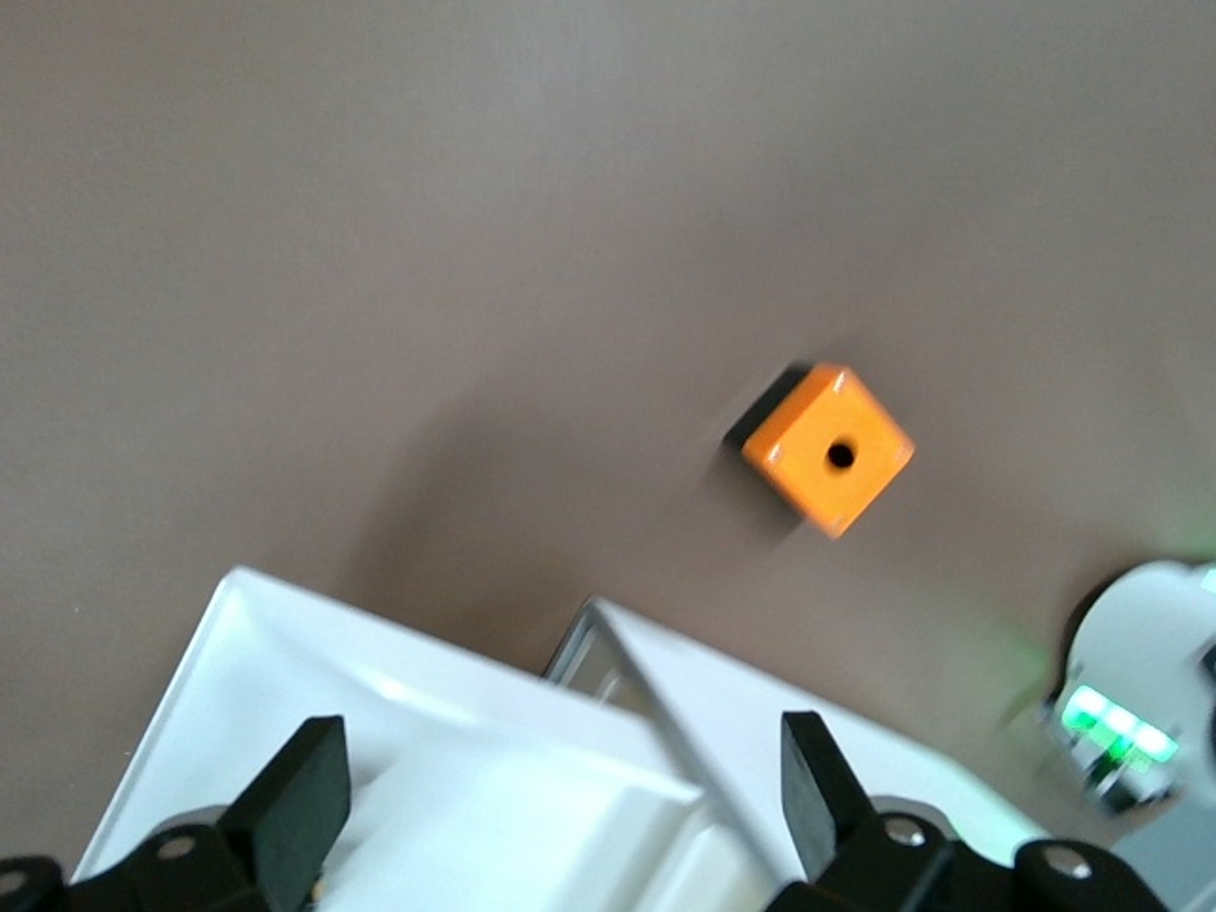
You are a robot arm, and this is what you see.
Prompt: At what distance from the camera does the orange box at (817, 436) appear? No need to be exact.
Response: It's 44 cm away.

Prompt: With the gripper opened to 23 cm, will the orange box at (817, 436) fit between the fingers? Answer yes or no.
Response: yes

